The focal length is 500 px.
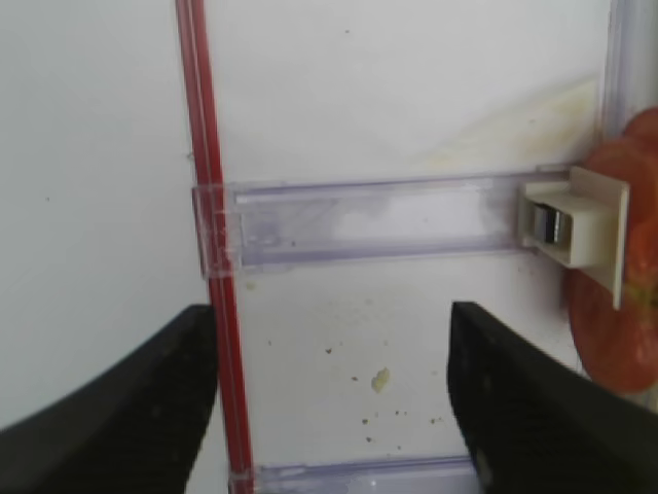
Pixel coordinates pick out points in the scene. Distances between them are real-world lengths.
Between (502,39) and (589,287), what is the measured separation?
0.334 ft

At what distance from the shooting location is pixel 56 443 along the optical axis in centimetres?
6.4

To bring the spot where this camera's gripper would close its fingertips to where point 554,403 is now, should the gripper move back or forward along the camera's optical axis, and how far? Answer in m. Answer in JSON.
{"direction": "back", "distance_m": 0.047}

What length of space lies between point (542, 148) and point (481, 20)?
0.06m

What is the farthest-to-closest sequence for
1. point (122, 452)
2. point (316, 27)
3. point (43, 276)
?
1. point (43, 276)
2. point (316, 27)
3. point (122, 452)

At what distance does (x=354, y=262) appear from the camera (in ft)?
0.72

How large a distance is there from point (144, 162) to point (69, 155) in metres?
0.03

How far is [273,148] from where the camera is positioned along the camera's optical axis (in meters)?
0.21

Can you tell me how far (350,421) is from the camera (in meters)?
0.24

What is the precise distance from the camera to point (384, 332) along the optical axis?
0.23 metres

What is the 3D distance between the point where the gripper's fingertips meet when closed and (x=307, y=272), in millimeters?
100

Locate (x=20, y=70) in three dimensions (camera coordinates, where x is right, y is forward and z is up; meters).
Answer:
(-0.120, 0.196, 0.059)

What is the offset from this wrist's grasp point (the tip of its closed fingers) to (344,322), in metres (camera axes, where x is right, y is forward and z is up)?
(0.006, 0.107, -0.017)

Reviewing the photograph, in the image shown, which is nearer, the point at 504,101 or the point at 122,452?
the point at 122,452

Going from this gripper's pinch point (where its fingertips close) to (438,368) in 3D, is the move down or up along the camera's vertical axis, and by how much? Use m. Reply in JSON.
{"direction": "down", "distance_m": 0.040}

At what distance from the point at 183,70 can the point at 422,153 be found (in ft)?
0.33

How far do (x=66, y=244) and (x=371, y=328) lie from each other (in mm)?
137

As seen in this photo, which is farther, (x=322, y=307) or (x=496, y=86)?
(x=322, y=307)

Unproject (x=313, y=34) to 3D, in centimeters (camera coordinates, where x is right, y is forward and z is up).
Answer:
(-0.7, 19.6, 7.3)

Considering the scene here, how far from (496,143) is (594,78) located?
4.5 cm

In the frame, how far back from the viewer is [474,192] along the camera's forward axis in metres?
0.21

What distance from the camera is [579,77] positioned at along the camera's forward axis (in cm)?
20.3

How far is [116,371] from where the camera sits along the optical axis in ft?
0.28

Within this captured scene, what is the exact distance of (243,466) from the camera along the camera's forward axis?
9.68 inches

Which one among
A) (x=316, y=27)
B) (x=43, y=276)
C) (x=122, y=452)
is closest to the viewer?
(x=122, y=452)

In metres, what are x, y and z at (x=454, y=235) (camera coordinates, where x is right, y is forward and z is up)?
(0.054, 0.219, -0.005)

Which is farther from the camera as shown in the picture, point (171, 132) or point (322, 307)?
point (322, 307)
